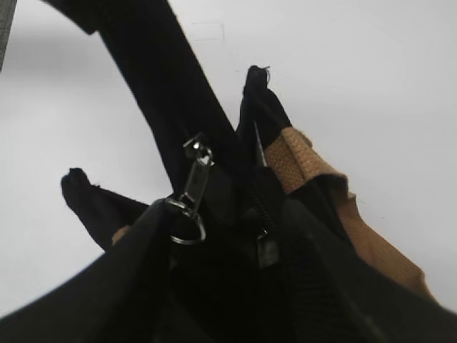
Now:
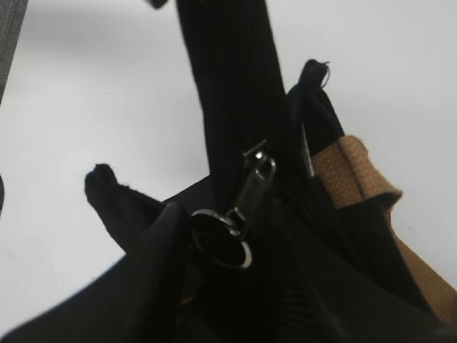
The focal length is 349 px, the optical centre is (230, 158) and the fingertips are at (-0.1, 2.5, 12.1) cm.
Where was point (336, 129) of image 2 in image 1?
[280, 124]
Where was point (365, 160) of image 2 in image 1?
[303, 148]
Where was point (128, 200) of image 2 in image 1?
[101, 199]
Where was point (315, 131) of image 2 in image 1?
[263, 127]
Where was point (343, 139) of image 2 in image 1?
[284, 131]
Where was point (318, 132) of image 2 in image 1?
[266, 128]
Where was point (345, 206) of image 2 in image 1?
[292, 191]
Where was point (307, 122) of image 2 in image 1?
[257, 121]
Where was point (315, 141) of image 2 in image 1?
[265, 137]
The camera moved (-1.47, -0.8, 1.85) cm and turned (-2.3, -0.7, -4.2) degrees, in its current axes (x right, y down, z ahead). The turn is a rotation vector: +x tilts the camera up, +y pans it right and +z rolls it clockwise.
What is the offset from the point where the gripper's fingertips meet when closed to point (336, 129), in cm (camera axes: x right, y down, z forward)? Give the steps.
Same point in image 1: (280, 124)
Lens distortion: small
With the camera's turn undone = (280, 124) rotated by (2.3, 0.7, 4.2) degrees = (287, 114)
Parallax in x = 287 − 336 = -49 px
Pixels from centre = 287 − 230 = 57 px
Depth = (focal length × move right − pixels from centre × move ahead) / parallax = (349 × (-1.47) − 57 × 1.85) / (-49) = (-513.03 − 105.45) / (-49) = -618.48 / (-49) = 12.6 cm
Right of the camera = (x − centre x) × depth / focal length = (336 − 230) × 12.6 / 349 = 3.8 cm
Down from the camera = (y − centre y) × depth / focal length = (129 − 158) × 12.6 / 349 = -1.0 cm
From the fingertips = (right, down, depth) − fingertips = (3.8, -1.0, 12.6) − (-0.1, 2.5, 12.1) = (3.9, -3.5, 0.5) cm
Between the fingers? no
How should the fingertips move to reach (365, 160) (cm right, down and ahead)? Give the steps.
Same point in image 1: (303, 148)
Lens distortion: small
With the camera's turn undone = (303, 148) rotated by (2.3, 0.7, 4.2) degrees = (309, 139)
Parallax in x = 309 − 365 = -56 px
Pixels from centre = 309 − 230 = 79 px
Depth = (focal length × move right − pixels from centre × move ahead) / parallax = (349 × (-1.47) − 79 × 1.85) / (-56) = (-513.03 − 146.15) / (-56) = -659.18 / (-56) = 11.8 cm
Right of the camera = (x − centre x) × depth / focal length = (365 − 230) × 11.8 / 349 = 4.6 cm
Down from the camera = (y − centre y) × depth / focal length = (160 − 158) × 11.8 / 349 = 0.1 cm
From the fingertips = (right, down, depth) − fingertips = (4.6, 0.1, 11.8) − (-0.1, 2.5, 12.1) = (4.7, -2.4, -0.3) cm
Between the fingers? no
